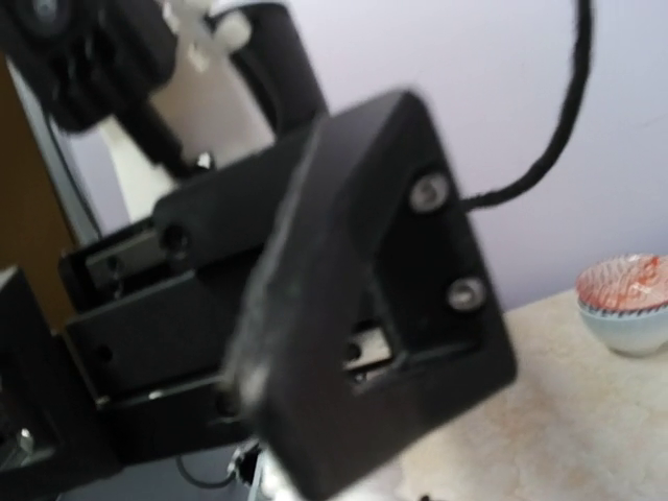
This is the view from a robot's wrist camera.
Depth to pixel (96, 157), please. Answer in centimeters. 68
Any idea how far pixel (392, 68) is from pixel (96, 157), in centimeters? 41
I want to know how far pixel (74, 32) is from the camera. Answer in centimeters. 11
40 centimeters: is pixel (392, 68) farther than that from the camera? Yep.
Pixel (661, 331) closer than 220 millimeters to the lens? Nope.
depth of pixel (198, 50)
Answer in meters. 0.14
